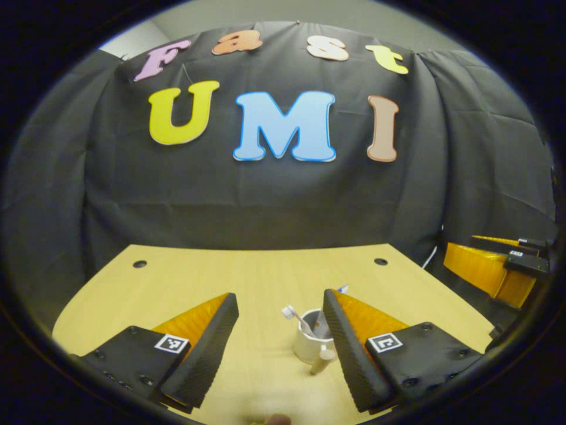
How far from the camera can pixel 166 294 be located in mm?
408

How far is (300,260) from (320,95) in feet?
2.337

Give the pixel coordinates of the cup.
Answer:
[310, 347]

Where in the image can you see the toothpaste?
(341, 288)

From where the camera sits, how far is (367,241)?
75.0 centimetres

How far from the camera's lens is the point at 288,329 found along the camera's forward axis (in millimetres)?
348

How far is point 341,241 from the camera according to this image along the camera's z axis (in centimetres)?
74.8

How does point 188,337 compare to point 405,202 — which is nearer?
point 188,337

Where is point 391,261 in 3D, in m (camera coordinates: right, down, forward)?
(0.438, 0.219, 0.650)

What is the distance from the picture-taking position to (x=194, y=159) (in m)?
0.628

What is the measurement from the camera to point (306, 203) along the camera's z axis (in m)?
0.696

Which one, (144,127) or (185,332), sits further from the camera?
(144,127)

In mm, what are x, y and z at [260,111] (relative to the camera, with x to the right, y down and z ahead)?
(-81, -413, 586)

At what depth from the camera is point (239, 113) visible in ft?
1.934

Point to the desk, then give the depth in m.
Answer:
(181, 277), 0.505 m

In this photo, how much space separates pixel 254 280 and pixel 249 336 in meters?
0.228

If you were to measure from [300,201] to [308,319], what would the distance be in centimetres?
48.5

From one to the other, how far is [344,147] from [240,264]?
2.014ft

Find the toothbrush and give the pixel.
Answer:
[291,312]

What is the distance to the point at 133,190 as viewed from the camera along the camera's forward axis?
64.1cm
